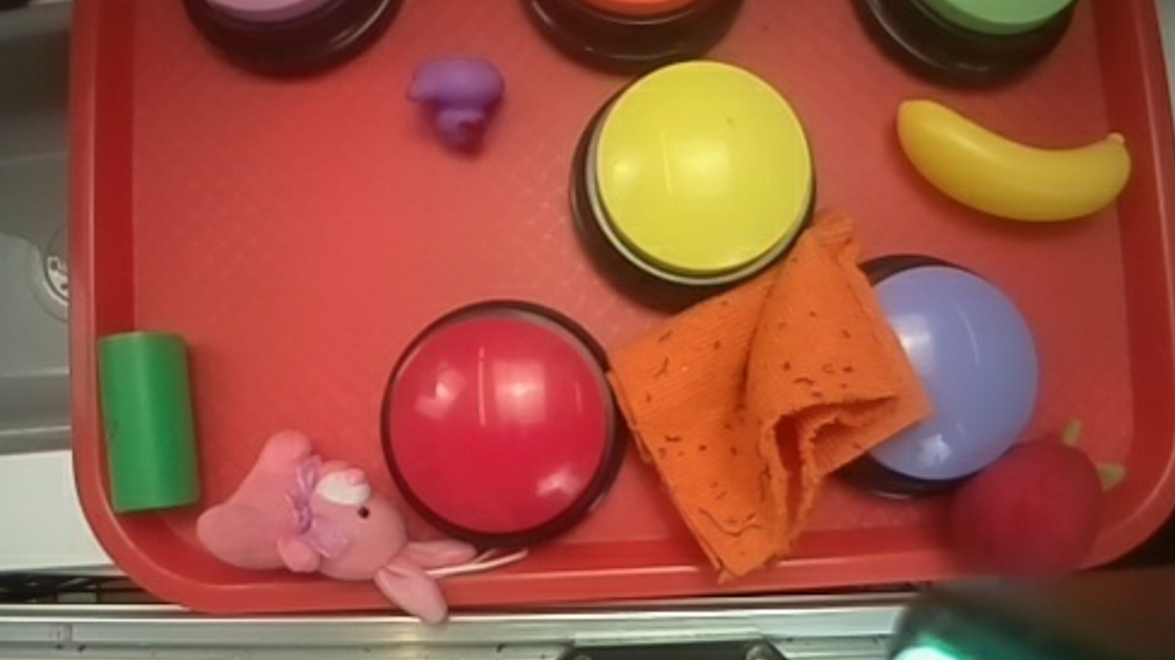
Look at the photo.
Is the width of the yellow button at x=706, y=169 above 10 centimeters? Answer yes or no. No.
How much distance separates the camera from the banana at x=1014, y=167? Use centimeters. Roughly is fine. 28 centimeters.
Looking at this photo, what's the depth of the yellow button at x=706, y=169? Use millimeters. 261 millimeters.
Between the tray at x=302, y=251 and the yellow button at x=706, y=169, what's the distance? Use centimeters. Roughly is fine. 15 centimeters.
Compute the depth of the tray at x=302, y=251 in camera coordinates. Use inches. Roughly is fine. 12 inches.
